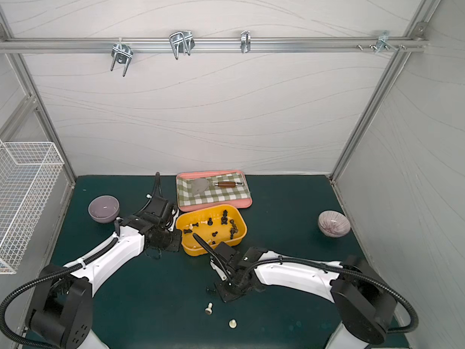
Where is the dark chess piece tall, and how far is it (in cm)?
(234, 229), 105.1 cm
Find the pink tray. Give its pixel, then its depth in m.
(195, 191), 1.176 m
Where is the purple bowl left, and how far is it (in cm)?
(104, 208), 107.8 cm
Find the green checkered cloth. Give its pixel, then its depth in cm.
(211, 194), 117.0 cm
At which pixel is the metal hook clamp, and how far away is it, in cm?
(245, 44), 79.1 cm
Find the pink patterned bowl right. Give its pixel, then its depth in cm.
(331, 223), 106.0 cm
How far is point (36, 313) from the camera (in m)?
0.467
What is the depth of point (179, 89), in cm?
95.0
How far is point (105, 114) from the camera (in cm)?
103.0
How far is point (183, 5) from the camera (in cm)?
76.8
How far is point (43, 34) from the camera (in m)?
0.812
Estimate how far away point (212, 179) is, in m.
1.219
